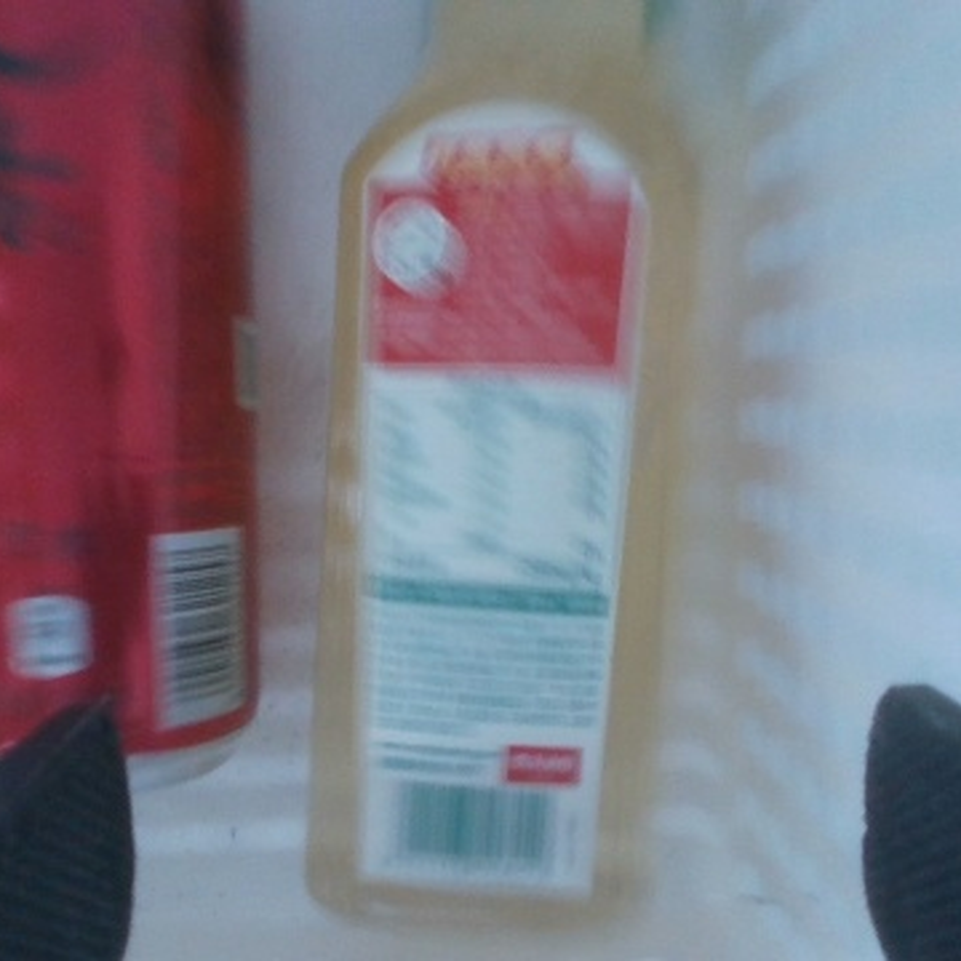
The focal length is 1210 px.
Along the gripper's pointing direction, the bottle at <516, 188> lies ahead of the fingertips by 97 mm.
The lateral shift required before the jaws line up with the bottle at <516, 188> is 6 mm to the right.
